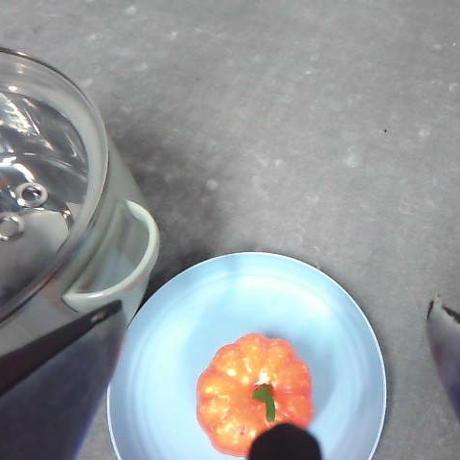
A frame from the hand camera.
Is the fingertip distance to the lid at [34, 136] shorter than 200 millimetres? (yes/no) no
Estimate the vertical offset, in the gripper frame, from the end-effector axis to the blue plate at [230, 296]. 113 millimetres down
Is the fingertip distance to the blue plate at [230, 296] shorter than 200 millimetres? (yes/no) no
